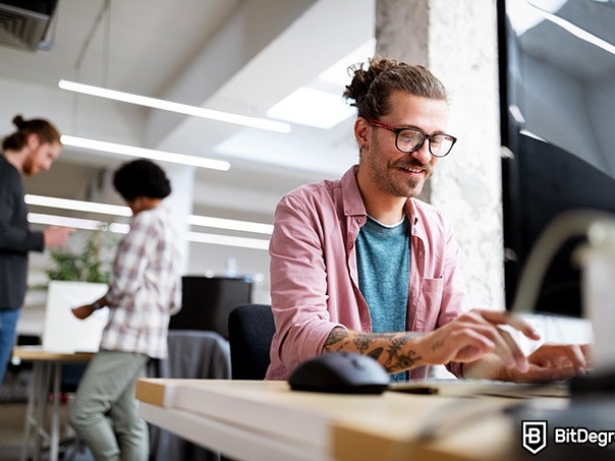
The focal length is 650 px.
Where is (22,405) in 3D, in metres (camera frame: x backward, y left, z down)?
(-8.50, 3.77, 2.32)

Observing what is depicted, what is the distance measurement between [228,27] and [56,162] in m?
4.25

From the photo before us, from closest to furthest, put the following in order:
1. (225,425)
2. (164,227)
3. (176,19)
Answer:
(225,425), (164,227), (176,19)

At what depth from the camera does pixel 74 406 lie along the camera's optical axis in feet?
8.34

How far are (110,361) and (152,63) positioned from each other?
447 centimetres

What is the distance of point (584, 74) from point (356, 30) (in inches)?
148

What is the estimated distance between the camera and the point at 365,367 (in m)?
0.62

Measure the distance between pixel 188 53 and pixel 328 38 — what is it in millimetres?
2229

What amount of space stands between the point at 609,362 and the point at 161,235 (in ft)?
7.77

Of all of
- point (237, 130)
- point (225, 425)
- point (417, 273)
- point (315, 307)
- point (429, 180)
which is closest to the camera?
point (225, 425)

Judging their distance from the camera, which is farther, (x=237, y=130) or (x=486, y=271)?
(x=237, y=130)

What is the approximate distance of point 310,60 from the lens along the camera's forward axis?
4.85 meters

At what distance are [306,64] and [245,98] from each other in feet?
3.26

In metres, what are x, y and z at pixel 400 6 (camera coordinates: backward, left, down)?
(-2.51, -0.36, -0.86)

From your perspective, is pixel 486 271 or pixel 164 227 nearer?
pixel 486 271

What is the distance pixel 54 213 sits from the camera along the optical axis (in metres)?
10.7

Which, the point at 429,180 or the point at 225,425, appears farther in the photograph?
the point at 429,180

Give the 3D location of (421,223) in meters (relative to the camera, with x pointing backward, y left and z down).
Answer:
(-1.44, -0.25, -0.02)

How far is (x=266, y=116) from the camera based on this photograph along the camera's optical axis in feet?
23.6

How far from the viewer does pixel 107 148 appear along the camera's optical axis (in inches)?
232

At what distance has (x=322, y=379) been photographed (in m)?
0.61

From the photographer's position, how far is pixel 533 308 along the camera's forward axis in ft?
1.89

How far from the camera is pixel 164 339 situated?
9.03 ft
